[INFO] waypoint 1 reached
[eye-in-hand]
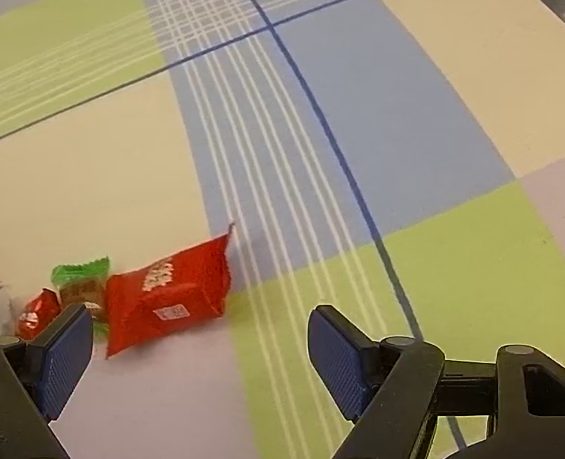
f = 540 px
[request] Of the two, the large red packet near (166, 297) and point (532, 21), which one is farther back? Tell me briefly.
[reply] Point (532, 21).
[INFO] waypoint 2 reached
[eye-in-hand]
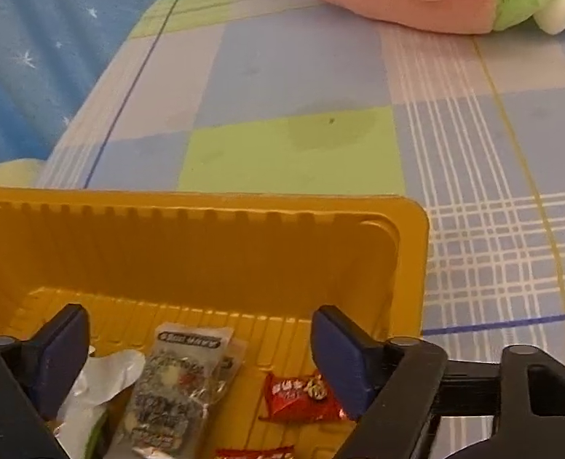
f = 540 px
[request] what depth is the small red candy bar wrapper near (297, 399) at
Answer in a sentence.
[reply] It's roughly 23.3 cm from the lens.
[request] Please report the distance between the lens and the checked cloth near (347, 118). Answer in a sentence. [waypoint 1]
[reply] The checked cloth near (347, 118) sits about 28.8 cm away.
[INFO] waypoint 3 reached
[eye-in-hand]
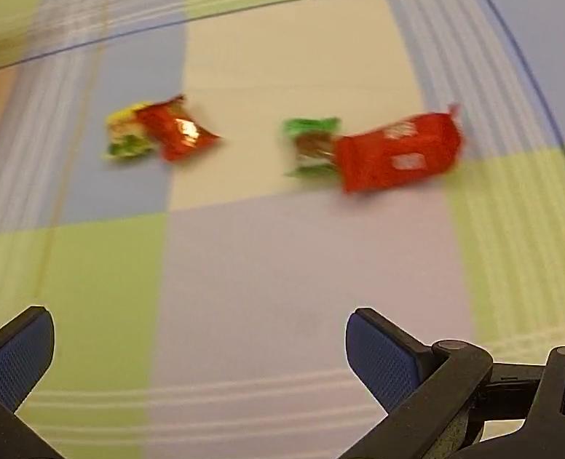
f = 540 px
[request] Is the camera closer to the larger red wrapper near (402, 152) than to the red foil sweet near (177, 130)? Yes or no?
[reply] yes
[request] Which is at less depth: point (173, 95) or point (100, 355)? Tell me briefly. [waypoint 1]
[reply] Looks like point (100, 355).
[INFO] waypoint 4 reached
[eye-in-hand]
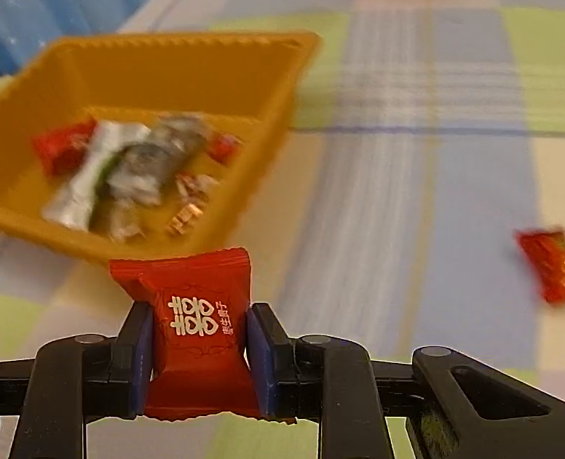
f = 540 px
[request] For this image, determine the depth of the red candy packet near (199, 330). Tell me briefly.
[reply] Somewhere near 13.6 cm.
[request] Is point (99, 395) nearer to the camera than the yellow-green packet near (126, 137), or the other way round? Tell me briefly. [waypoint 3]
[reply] point (99, 395)
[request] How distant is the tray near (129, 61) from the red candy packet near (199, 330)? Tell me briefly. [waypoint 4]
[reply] Just about 36.7 cm.
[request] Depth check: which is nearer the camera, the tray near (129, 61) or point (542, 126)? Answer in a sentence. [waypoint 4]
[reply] Point (542, 126) is closest.
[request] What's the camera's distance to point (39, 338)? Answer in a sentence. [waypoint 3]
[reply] It's about 11.1 cm away.
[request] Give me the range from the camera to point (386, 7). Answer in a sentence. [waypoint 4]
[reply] It's about 50.0 cm away.
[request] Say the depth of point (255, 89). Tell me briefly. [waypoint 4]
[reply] Somewhere near 40.8 cm.
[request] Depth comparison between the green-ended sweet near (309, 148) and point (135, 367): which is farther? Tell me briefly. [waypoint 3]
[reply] The green-ended sweet near (309, 148).
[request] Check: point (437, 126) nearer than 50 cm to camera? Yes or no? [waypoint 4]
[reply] yes
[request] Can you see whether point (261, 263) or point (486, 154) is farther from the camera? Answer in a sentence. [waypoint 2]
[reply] Point (486, 154) is further away.
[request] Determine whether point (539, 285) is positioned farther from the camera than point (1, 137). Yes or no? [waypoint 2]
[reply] no
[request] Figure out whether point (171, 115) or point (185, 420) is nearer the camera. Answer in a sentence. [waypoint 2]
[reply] It's point (185, 420).
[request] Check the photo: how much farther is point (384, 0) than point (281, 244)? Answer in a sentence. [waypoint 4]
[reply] It's 17.4 cm deeper.
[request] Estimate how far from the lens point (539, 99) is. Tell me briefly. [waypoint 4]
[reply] Roughly 36.9 cm.
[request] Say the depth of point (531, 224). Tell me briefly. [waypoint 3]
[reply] Roughly 25.1 cm from the viewpoint.
